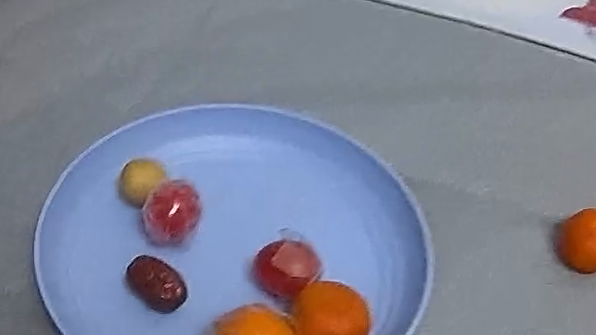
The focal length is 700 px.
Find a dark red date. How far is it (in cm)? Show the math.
Position in the image: (153, 279)
Opposite edges: (131, 260), (181, 305)
Apparent size = √((181 - 131)² + (305 - 260)²) = 67 px
Physical size ≈ 3.3 cm
Distance from the camera = focal length · physical size / apparent size = 700 · 3.3 / 67 = 34.5 cm
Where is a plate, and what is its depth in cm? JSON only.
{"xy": [266, 170], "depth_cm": 39.4}
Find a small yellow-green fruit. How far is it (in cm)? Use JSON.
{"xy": [143, 174], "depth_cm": 36.6}
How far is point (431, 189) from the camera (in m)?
0.398
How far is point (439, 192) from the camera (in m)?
0.397
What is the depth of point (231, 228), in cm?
36.9
